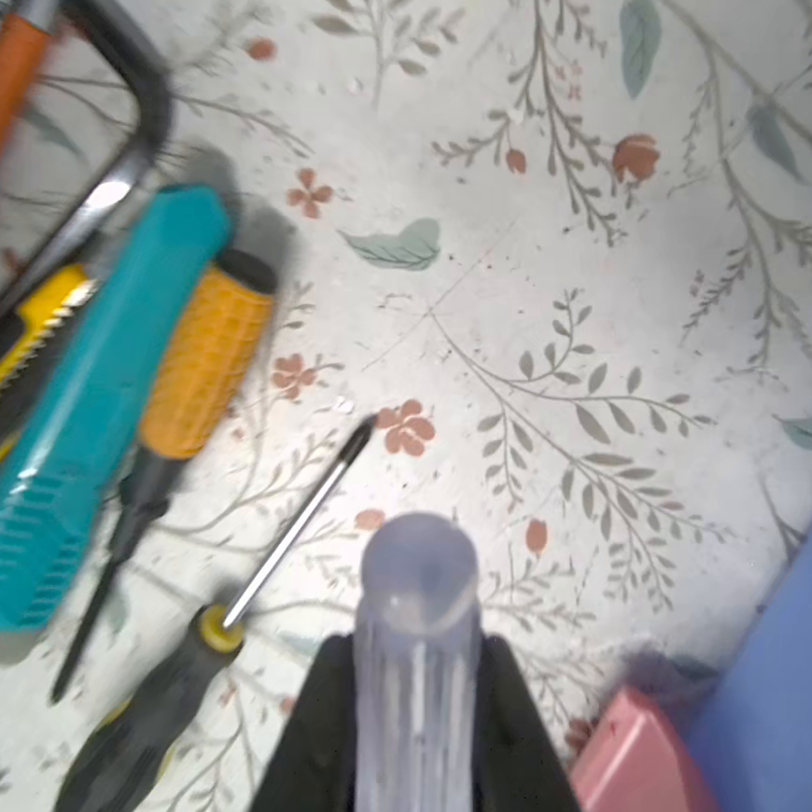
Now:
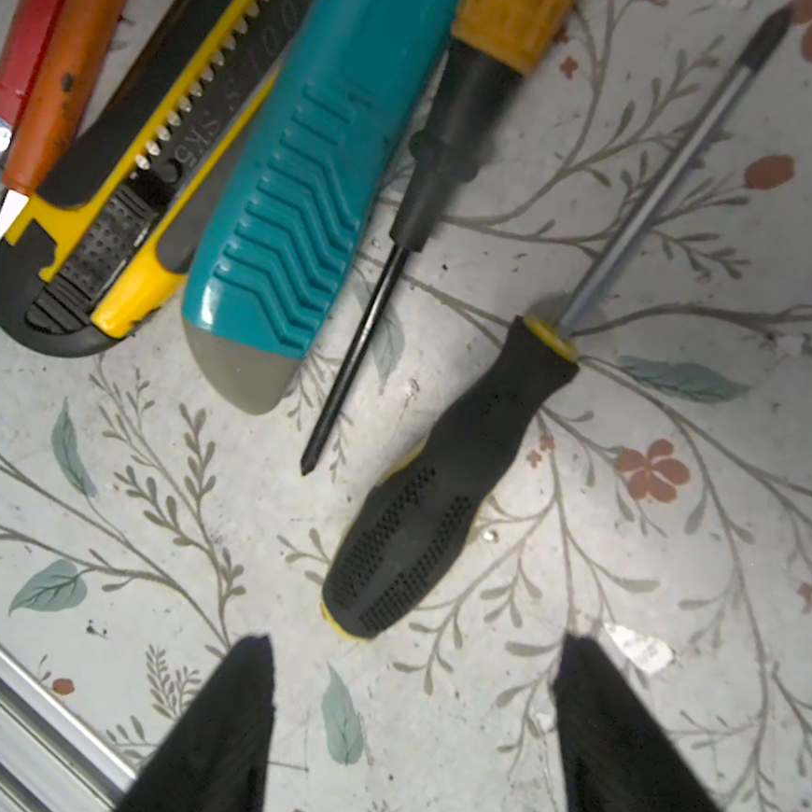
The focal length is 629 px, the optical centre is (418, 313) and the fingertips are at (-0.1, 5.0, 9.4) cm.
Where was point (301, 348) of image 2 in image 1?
[42, 619]
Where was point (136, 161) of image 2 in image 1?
out of view
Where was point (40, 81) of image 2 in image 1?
out of view
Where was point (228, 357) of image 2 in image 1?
out of view
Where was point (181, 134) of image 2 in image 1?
out of view
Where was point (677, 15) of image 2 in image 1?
[307, 411]
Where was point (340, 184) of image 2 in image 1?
[62, 519]
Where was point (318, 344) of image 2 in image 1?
[64, 607]
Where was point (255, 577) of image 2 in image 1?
[18, 777]
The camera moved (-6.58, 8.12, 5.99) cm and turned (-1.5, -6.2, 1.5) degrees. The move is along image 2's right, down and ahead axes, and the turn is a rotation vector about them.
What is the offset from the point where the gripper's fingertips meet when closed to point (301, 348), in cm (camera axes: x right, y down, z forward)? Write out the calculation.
Same point in image 1: (42, 619)
Lens distortion: small, but non-square pixels can throw off triangulation
Depth ≈ 15.3 cm
Right of the camera = (x − centre x) × depth / focal length = (301 − 418) × 15.3 / 629 = -2.8 cm
Down from the camera = (y − centre y) × depth / focal length = (348 − 313) × 15.3 / 629 = 0.9 cm
Offset = (right, down, depth) − fingertips = (-2.8, 0.9, 15.3) − (-0.1, 5.0, 9.4) = (-2.7, -4.1, 5.9) cm
Between the fingers? no
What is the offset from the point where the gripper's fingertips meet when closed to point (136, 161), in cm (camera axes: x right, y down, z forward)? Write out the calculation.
Same point in image 1: out of view, so can't triangulate
Depth ≈ 14.9 cm
Right of the camera ≈ -6.7 cm
Down from the camera ≈ -3.4 cm
Offset = (right, down, depth) − fingertips = (-6.7, -3.4, 14.9) − (-0.1, 5.0, 9.4) = (-6.6, -8.4, 5.5) cm
Between the fingers? no
